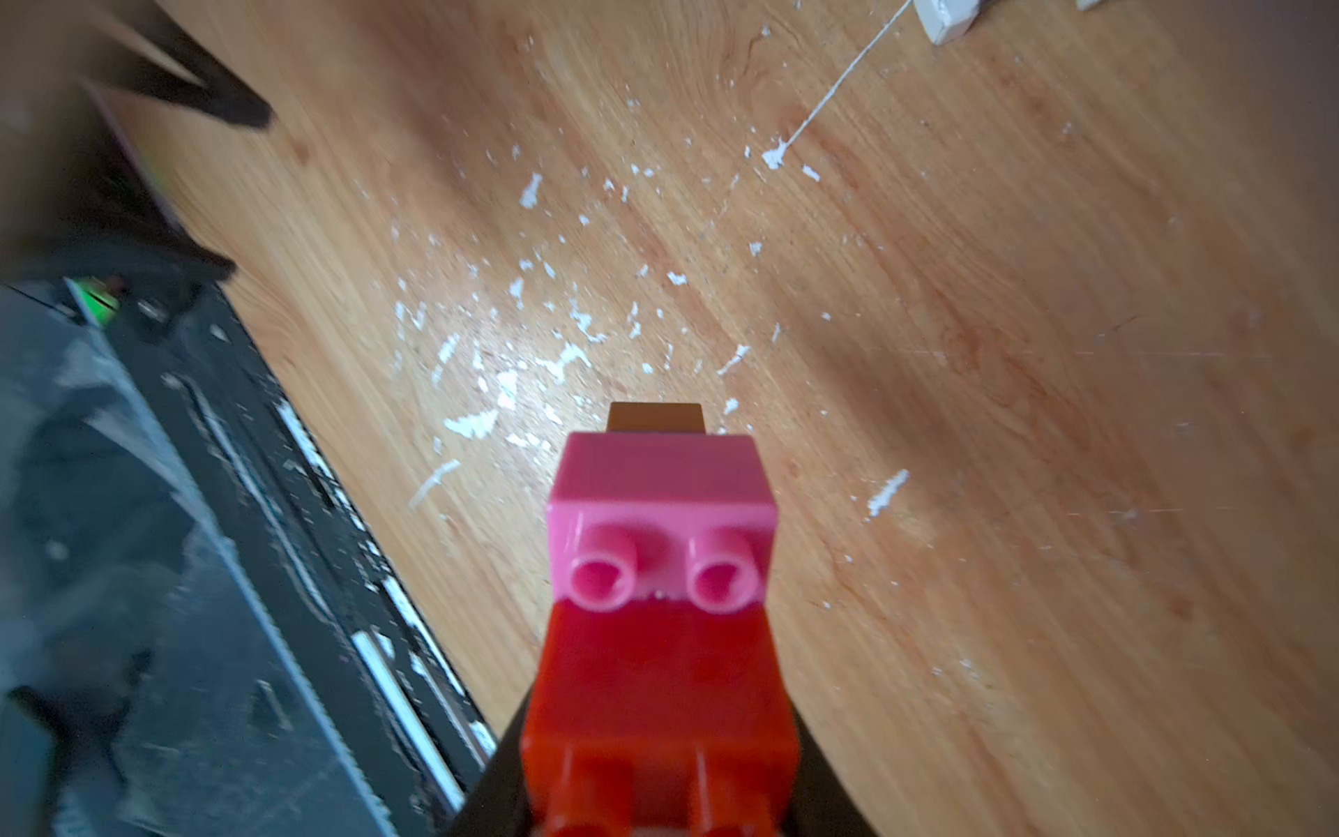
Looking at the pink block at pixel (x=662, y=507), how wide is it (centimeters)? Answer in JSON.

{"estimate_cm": 3.4}

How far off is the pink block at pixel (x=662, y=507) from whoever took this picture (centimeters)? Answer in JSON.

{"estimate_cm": 6.8}

